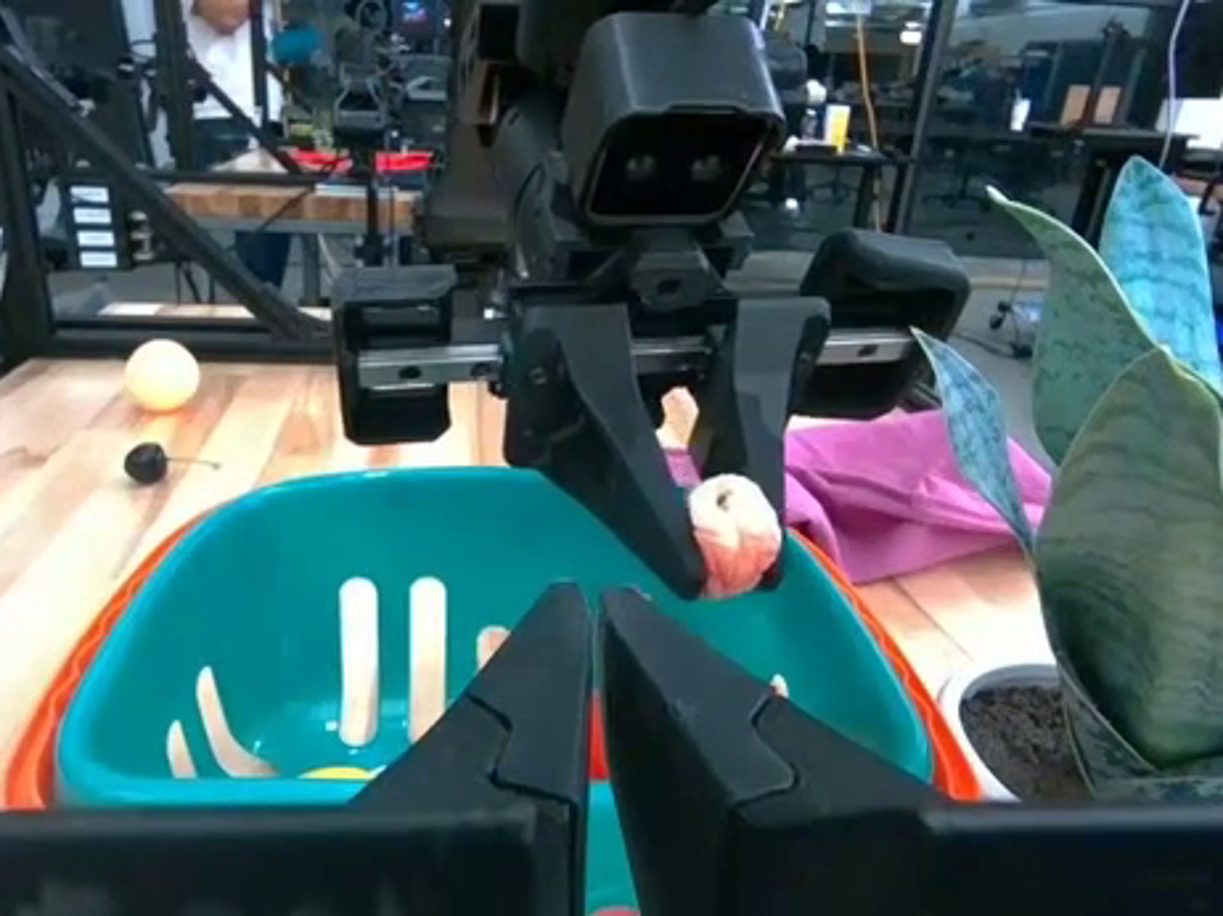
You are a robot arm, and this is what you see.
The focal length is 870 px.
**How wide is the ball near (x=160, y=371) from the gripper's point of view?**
Approximately 5.2 cm

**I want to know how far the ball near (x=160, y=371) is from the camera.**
Approximately 61.6 cm

